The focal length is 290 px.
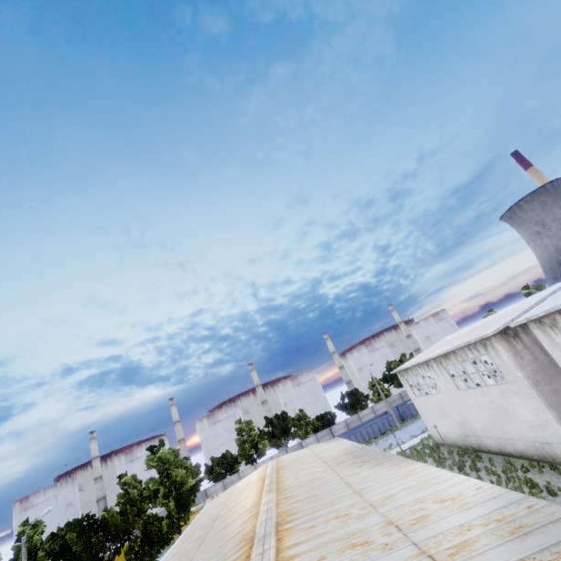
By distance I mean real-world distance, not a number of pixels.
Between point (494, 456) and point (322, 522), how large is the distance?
20.1m

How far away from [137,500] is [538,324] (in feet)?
92.4

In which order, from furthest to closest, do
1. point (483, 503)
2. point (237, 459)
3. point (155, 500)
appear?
1. point (237, 459)
2. point (155, 500)
3. point (483, 503)

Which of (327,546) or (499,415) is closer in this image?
(327,546)

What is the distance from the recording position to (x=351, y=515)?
8.96 meters

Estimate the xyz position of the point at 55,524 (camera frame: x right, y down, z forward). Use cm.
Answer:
(-5436, 5921, 7090)

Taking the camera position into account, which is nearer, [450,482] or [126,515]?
[450,482]

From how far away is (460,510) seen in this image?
279 inches

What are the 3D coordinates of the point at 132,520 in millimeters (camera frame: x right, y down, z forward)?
(-10147, 16508, 19991)

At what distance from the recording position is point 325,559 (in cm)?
689

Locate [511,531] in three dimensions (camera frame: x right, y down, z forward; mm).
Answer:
(4590, 4996, 5675)

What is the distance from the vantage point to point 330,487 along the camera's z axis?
12.5m

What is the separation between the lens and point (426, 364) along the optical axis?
26.2 m

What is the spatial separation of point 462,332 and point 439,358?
644 centimetres

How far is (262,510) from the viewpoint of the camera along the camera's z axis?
12.7 metres

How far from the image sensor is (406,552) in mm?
6127

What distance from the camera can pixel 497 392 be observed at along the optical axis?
19.3 meters

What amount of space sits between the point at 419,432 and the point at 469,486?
114 ft

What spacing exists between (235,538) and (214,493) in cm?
4558

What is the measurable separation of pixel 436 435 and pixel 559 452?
13.9m

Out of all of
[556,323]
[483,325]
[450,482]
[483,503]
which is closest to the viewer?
[483,503]

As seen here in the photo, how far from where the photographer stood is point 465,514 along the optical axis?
685 centimetres

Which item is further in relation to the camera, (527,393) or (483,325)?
(483,325)
